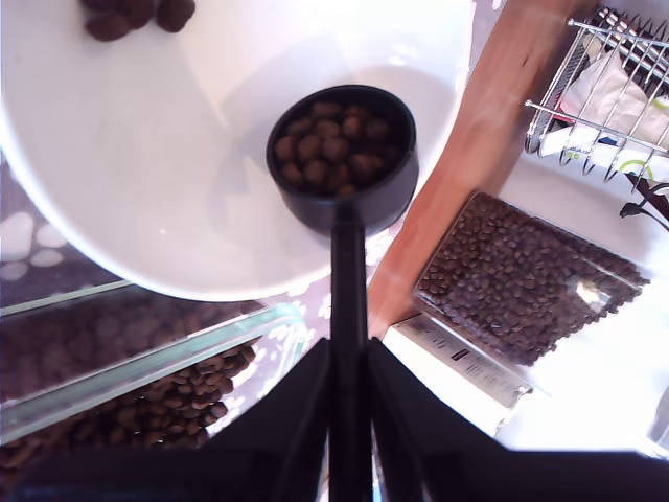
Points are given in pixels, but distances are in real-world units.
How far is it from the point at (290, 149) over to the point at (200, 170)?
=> 3.1cm
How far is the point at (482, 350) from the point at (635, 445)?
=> 15.2cm
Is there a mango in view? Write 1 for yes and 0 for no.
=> 0
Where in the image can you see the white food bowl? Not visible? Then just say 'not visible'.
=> (157, 187)
